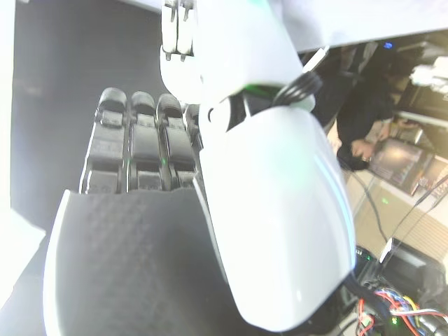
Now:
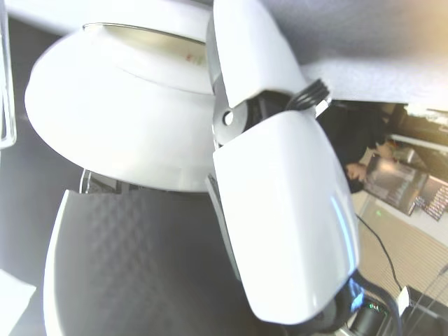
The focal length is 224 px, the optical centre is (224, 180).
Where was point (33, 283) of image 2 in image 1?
[42, 227]
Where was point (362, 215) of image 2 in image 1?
[365, 196]
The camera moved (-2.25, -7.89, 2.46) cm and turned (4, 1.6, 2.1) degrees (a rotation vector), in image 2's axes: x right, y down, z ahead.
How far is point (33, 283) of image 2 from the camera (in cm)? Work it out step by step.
In image 1: (42, 227)
Lens distortion: too large to triangulate
Estimated depth ≈ 55.4 cm
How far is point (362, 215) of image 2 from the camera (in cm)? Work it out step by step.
In image 1: (365, 196)
Lens distortion: small
Corrected for the turn = (365, 196) rotated by (-4, -1.6, -2.1) degrees = (358, 206)
Disparity in y = 206 - 215 = -9 px, too small to triangulate
Estimated depth ≈ 198.5 cm
